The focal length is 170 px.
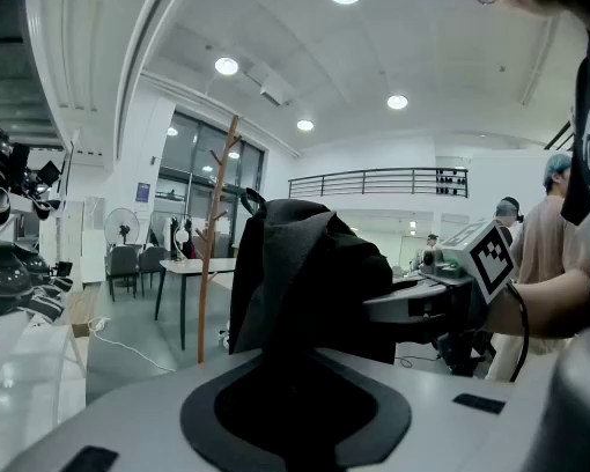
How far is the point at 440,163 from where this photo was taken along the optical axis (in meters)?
4.02

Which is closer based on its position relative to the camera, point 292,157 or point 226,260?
point 226,260

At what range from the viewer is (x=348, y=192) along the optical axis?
553.3 centimetres

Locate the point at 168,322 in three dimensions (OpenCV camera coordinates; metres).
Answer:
(-1.539, 1.010, 1.656)

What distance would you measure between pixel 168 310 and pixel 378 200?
5603 mm

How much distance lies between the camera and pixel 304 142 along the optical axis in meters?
6.54

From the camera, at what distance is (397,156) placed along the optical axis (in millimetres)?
4681

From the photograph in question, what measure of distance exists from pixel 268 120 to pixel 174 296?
19.531ft

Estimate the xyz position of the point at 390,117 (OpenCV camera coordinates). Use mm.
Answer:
(2792, -3554, 4383)

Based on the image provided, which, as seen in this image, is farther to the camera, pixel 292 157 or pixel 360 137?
pixel 292 157

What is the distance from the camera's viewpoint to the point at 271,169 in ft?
20.54

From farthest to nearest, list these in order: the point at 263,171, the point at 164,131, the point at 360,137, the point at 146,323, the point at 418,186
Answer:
the point at 263,171, the point at 360,137, the point at 418,186, the point at 164,131, the point at 146,323

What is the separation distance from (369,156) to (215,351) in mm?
6099

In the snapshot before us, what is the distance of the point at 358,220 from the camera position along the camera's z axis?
5.68 meters

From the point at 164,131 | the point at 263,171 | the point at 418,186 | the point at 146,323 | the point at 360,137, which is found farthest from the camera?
the point at 263,171

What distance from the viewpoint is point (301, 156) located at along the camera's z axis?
6.71m

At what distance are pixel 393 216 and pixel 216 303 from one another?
526.3 cm

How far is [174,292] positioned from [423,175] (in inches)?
260.63

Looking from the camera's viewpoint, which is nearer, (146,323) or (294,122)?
(146,323)

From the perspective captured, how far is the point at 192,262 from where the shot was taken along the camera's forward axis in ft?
6.02

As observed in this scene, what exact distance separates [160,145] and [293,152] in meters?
4.64

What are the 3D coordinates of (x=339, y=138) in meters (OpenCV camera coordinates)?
(1.561, -3.458, 5.756)

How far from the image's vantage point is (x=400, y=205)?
4.57 m
